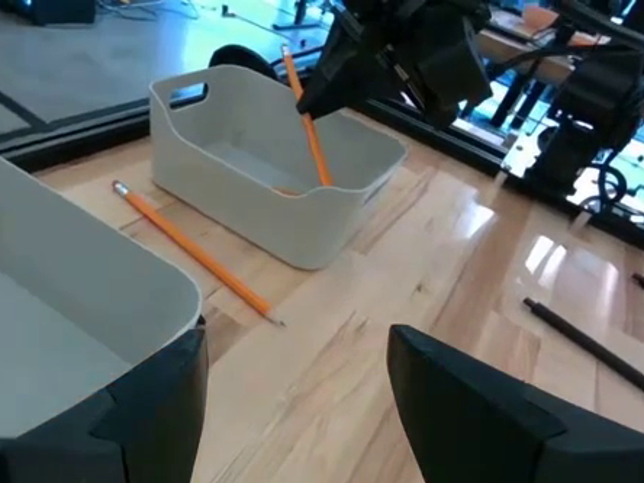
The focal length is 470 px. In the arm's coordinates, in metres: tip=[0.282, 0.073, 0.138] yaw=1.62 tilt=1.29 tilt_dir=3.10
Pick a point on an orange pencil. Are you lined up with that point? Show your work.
Orange pencil: at (256, 302)
Spot straight below the gripper: below the picture
Error right in the picture ~ 0.029 m
Error up in the picture ~ 0.169 m
Picture right, in the arm's axes = (cos(yaw), sin(yaw)) = (cos(1.62), sin(1.62)) = (-0.049, 0.999)
Picture up, in the arm's axes = (-sin(yaw), cos(yaw)) = (-0.999, -0.049)
Move = error right * picture right + error up * picture up = 0.029 * (-0.049, 0.999) + 0.169 * (-0.999, -0.049) = (-0.170, 0.021) m
Goal = tip + move = (0.282, 0.073) + (-0.170, 0.021) = (0.112, 0.094) m
Distance to move = sqrt((-0.170)**2 + 0.021**2) = 0.171 m
Lined up (within 0.02 m)? 0.171 >= 0.02, so no
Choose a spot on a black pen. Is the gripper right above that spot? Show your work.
Black pen: at (611, 360)
Spot straight below the gripper: below the picture
Error right in the picture ~ 0.322 m
Error up in the picture ~ 0.175 m
Picture right, in the arm's axes = (cos(yaw), sin(yaw)) = (cos(1.62), sin(1.62)) = (-0.049, 0.999)
Picture up, in the arm's axes = (-sin(yaw), cos(yaw)) = (-0.999, -0.049)
Move = error right * picture right + error up * picture up = 0.322 * (-0.049, 0.999) + 0.175 * (-0.999, -0.049) = (-0.191, 0.313) m
Goal = tip + move = (0.282, 0.073) + (-0.191, 0.313) = (0.091, 0.386) m
Distance to move = sqrt((-0.191)**2 + 0.313**2) = 0.367 m
Lined up (within 0.02 m)? 0.367 >= 0.02, so no
